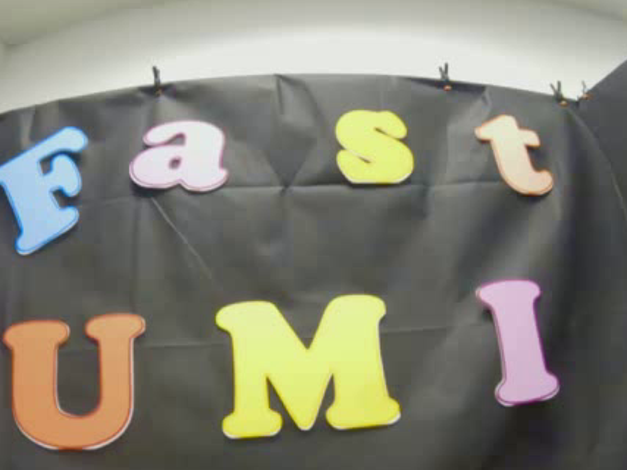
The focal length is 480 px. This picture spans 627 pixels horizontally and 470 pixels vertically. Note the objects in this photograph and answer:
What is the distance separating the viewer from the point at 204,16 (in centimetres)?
169.3

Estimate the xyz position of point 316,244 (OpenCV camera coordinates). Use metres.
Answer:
(0.007, 0.023, 1.083)

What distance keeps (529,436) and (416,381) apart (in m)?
0.29

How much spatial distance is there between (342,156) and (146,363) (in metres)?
0.74

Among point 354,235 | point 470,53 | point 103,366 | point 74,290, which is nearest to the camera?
point 103,366

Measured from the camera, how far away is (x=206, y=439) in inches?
31.30

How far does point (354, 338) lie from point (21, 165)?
1.00 meters

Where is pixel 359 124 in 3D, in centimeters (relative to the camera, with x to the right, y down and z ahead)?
(12.3, -35.3, 128.3)

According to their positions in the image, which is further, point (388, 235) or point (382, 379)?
point (388, 235)

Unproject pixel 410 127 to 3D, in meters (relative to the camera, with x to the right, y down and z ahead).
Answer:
(0.266, -0.359, 1.309)

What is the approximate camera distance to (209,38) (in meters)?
1.57

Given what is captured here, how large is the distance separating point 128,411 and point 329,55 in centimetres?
134.8

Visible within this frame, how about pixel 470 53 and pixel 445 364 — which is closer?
pixel 445 364

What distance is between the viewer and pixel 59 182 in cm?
110.5

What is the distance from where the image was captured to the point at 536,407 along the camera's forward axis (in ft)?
2.91

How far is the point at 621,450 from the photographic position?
2.750 feet

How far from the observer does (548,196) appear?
1.20 meters

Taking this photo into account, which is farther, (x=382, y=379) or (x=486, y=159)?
(x=486, y=159)

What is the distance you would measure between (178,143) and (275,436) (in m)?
0.86

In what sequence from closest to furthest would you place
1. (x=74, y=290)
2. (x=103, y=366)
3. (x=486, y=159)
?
(x=103, y=366), (x=74, y=290), (x=486, y=159)

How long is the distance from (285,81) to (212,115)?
24.8 centimetres

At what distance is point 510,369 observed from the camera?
917mm

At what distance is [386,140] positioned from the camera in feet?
4.14
